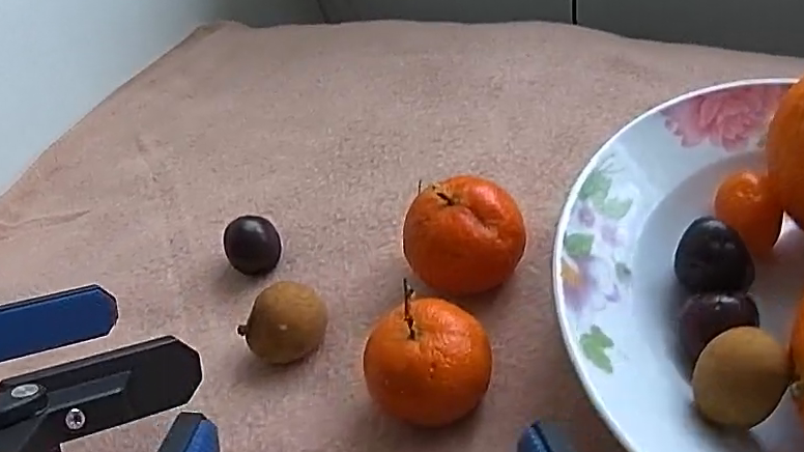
The brown longan: how wide? Answer: 1.0 inches
How far does the camera sit from the floral white plate? Answer: 7.5 inches
How far is the dark plum from where the picture was taken? Answer: 9.9 inches
